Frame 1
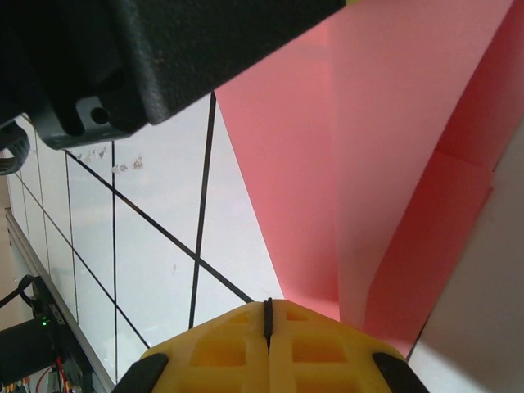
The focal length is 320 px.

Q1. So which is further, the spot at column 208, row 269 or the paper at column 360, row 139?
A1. the spot at column 208, row 269

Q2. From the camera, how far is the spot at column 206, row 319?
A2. approximately 16.7 centimetres

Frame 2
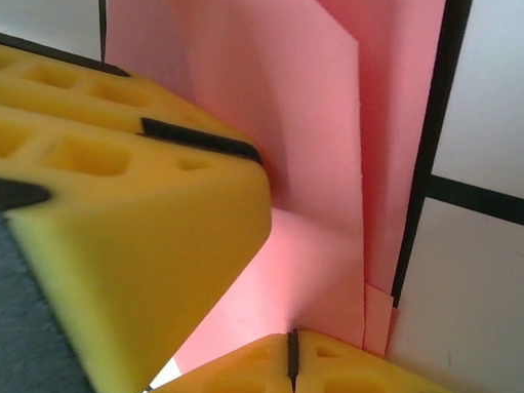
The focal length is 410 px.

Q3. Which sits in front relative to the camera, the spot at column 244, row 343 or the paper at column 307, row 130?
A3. the paper at column 307, row 130

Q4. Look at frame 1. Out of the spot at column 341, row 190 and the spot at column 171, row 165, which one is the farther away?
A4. the spot at column 171, row 165

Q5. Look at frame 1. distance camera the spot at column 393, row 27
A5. approximately 8.1 centimetres

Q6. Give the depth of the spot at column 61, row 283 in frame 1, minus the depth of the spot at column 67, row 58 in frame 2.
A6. 29.9 centimetres

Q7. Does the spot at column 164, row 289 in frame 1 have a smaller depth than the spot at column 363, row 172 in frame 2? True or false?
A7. false

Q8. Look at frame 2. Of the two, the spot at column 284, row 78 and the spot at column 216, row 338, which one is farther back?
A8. the spot at column 216, row 338

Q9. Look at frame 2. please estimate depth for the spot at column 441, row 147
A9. approximately 6.4 centimetres

